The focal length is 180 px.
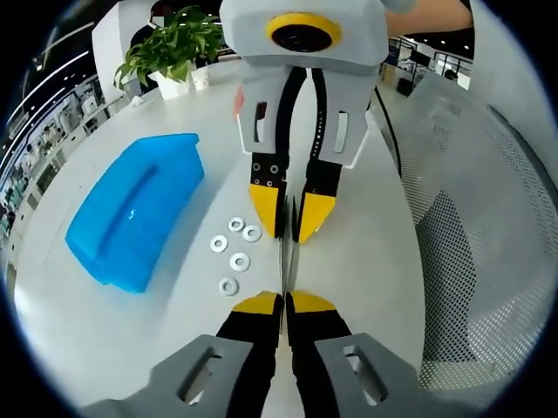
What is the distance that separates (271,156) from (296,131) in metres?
0.174

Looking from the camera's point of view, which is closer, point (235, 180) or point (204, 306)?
point (204, 306)

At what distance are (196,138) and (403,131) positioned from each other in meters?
0.314

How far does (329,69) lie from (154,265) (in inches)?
7.74

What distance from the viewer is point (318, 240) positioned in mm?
149

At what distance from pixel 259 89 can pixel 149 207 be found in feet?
0.399

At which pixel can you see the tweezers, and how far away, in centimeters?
(282, 268), 13.5 centimeters

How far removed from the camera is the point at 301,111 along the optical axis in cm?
31.3

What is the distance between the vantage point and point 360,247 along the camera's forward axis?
0.469 feet

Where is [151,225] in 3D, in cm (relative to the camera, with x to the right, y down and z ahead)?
(-11.0, 1.3, 12.6)

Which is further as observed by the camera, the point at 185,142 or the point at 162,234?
the point at 185,142

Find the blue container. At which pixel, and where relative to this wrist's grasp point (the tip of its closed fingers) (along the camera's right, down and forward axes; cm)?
(132,219), offset (-11.4, -5.2, -1.3)

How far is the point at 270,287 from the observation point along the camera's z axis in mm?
126

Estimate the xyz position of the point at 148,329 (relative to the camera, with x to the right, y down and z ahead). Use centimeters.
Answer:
(-10.9, 9.8, 9.6)

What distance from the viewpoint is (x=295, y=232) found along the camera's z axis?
0.147m

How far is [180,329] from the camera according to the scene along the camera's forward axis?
0.101 meters

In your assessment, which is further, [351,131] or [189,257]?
[189,257]

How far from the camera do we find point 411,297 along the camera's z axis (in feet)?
0.364

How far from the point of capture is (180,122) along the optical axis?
31.5cm
